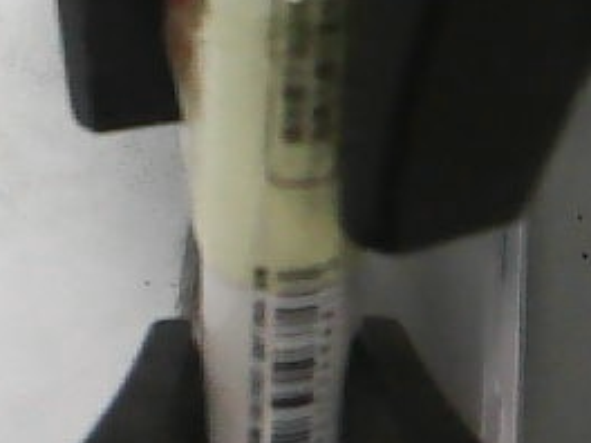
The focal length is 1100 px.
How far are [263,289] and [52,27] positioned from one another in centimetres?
12.7

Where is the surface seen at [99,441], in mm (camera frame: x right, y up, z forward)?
(-15, -17, 89)

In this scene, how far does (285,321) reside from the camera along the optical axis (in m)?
0.104

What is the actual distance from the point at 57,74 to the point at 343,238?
12.5cm

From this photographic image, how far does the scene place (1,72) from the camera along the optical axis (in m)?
0.206

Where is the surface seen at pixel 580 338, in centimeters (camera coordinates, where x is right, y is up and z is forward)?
(26.8, -10.9, 106.8)

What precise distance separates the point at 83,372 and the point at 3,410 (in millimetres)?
15

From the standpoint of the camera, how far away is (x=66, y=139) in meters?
0.209

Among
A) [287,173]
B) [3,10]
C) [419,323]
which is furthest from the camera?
[419,323]

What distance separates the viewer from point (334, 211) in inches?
3.86

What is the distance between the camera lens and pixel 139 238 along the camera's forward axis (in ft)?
0.693

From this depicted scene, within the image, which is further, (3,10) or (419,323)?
(419,323)

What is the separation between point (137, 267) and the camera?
8.27 inches

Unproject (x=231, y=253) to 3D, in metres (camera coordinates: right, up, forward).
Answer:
(-0.006, -0.003, 0.100)

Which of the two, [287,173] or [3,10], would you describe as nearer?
[287,173]

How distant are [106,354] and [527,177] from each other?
0.132 metres

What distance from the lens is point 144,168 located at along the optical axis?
0.215 metres

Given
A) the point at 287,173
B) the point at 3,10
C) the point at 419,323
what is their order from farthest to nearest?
the point at 419,323
the point at 3,10
the point at 287,173

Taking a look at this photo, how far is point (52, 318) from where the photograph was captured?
0.201 metres

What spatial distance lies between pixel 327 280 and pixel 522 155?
0.026m

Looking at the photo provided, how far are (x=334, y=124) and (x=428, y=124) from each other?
0.055 ft

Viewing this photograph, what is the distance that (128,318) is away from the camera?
0.207 m

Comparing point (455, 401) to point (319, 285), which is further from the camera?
point (455, 401)
